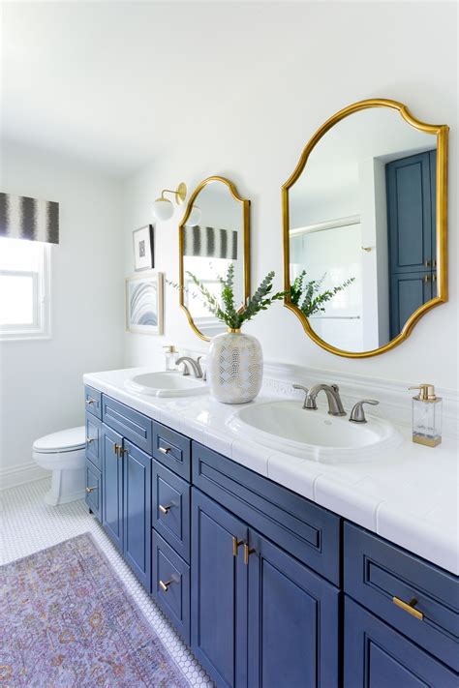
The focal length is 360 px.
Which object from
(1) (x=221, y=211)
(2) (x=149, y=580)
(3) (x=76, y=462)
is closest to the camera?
(2) (x=149, y=580)

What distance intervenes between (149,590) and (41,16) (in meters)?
2.42

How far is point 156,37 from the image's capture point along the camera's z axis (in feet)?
4.97

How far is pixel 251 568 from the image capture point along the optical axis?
1020 mm

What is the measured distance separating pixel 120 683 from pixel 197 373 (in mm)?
1320

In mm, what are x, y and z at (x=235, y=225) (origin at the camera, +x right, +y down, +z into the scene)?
(34, -634, 1930)

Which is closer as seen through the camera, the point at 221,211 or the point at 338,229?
the point at 338,229

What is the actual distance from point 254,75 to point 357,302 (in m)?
1.25

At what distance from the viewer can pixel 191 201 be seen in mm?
2285

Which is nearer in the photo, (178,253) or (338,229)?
(338,229)

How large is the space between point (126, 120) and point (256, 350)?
169cm

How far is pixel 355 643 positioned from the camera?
0.76 metres

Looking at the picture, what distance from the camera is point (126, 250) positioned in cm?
316

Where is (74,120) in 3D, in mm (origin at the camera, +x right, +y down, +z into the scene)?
(-952, -1370, 2203)

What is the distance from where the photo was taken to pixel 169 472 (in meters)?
1.40

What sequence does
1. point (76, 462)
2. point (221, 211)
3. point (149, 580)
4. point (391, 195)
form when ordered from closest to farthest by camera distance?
point (391, 195) → point (149, 580) → point (221, 211) → point (76, 462)

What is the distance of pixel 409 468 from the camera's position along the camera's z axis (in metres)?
0.89

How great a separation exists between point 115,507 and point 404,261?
1775 millimetres

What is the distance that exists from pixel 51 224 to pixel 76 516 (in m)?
2.11

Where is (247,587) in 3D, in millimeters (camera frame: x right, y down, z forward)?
(51, 700, 1032)

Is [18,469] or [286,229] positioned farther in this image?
[18,469]

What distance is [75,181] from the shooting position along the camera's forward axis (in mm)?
2893

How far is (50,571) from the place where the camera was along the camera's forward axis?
1.85m
